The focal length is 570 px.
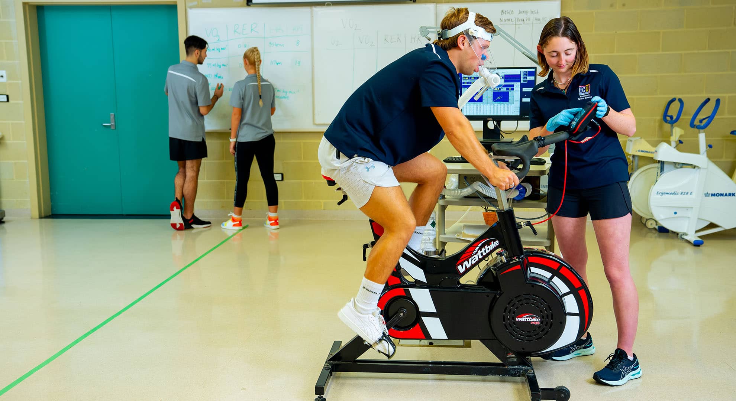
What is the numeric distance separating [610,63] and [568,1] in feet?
2.27

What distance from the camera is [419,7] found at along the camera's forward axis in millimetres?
5301

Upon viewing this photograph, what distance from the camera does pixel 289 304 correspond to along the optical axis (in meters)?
3.22

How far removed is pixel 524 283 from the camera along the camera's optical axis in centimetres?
212

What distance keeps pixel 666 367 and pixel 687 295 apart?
1090 millimetres

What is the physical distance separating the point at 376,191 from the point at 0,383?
1.71 meters

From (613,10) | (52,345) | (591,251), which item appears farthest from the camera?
(613,10)

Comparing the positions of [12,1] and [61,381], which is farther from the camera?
[12,1]

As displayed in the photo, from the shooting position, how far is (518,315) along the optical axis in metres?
2.14

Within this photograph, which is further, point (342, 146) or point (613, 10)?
point (613, 10)

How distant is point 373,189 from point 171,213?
12.1ft

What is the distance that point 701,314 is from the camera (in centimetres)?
298

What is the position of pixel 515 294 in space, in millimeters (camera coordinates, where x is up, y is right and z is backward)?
(-353, 548, -2127)

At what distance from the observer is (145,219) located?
232 inches

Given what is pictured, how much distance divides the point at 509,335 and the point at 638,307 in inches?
20.7

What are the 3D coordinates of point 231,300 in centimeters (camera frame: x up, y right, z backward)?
(-58, -79, -330)

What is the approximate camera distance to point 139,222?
5.75m

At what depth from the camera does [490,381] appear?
231 cm

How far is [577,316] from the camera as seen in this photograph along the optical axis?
214cm

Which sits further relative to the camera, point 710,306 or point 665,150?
point 665,150

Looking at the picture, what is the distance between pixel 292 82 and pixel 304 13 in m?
0.66

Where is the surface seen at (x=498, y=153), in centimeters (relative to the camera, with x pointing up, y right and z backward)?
(16, 45, -197)

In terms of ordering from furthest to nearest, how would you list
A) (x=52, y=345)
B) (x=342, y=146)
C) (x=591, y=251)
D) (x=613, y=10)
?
1. (x=613, y=10)
2. (x=591, y=251)
3. (x=52, y=345)
4. (x=342, y=146)
